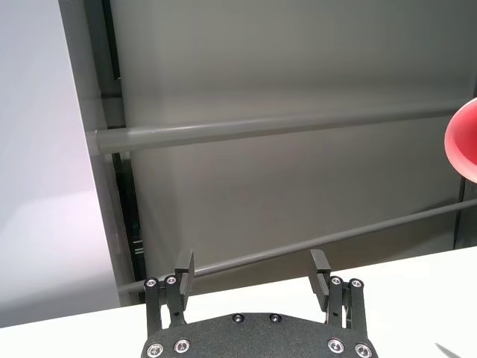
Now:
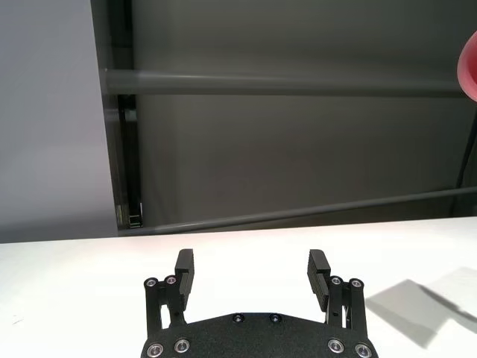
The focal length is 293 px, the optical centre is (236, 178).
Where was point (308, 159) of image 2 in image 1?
[306, 189]
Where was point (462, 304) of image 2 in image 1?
out of view
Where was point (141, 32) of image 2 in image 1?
[129, 84]
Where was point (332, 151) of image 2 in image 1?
[329, 179]
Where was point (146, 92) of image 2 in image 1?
[138, 148]
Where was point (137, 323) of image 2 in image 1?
out of view
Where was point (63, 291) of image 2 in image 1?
out of view
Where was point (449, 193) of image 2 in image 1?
[453, 210]
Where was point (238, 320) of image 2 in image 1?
on the gripper
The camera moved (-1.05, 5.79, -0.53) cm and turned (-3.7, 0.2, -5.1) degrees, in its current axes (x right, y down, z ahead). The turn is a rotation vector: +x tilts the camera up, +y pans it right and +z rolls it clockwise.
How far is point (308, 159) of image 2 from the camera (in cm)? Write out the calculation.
Match in image 1: (306, 189)
Lens distortion: small
Without the rotation = (306, 189) rotated by (3.7, -0.2, 5.1) degrees = (304, 176)
Disparity in y = 176 - 159 = 17 px
Pixels from centre = 176 - 178 = -2 px
Depth = (focal length * move down - pixels from centre * move ahead) / disparity = (293 * 5.79 - (-2) * (-0.53)) / 17 = (1696.47 - 1.06) / 17 = 1695.41 / 17 = 99.7 cm
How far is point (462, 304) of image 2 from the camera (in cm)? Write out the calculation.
Match in image 1: out of view, so can't triangulate
Depth ~ 33.7 cm
